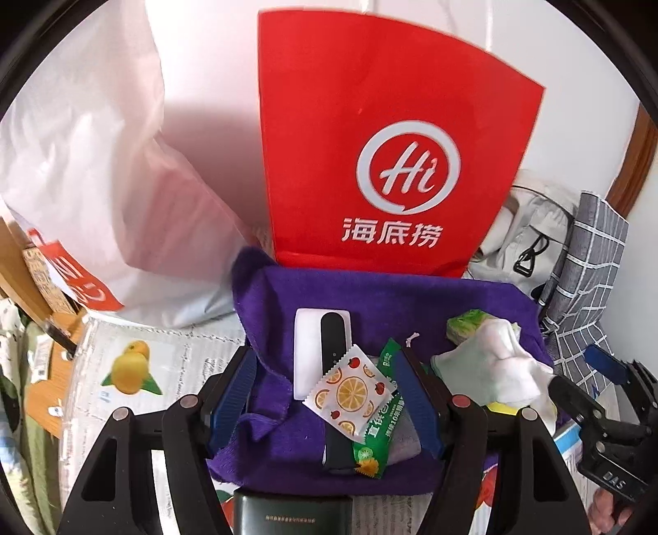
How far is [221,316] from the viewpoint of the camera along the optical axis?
25.9cm

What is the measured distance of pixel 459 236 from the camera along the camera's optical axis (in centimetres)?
22.7

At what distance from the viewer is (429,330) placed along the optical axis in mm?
263

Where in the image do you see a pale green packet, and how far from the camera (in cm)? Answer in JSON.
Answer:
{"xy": [469, 324], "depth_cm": 24.2}

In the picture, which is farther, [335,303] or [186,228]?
[335,303]

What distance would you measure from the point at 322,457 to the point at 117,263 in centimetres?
21.4

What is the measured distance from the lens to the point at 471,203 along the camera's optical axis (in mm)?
195

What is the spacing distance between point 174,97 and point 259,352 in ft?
0.969

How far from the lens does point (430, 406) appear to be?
0.239ft

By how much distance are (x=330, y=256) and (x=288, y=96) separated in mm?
157

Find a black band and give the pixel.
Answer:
(327, 352)

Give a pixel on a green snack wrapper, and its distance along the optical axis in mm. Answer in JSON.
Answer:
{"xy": [380, 418], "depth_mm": 191}

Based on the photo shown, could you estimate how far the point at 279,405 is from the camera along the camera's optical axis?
191 millimetres

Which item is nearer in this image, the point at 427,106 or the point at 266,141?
the point at 427,106

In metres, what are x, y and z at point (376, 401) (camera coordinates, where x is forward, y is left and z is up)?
(0.192, -0.043, -0.096)

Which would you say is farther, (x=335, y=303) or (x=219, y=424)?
(x=335, y=303)

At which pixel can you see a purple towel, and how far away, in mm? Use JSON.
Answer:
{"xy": [369, 301], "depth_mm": 270}

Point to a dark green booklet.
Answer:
(293, 515)

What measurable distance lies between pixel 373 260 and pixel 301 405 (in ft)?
0.512

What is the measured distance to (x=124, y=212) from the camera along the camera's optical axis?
0.110 meters

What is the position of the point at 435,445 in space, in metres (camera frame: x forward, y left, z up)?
(0.063, -0.035, -0.050)

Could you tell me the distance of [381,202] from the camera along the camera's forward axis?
198 mm

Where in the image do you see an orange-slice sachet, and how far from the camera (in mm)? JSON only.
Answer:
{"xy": [348, 391], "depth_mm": 187}
